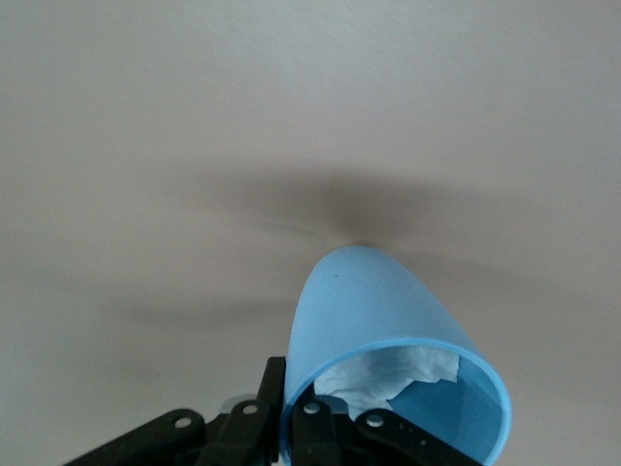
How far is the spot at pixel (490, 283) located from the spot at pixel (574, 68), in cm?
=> 13.1
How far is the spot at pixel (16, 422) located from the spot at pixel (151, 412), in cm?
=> 12.2
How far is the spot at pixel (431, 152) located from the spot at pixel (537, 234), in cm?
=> 8.6
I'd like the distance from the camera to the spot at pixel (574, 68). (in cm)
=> 20.0
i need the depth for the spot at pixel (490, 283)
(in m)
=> 0.245
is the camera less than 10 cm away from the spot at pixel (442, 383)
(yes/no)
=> no
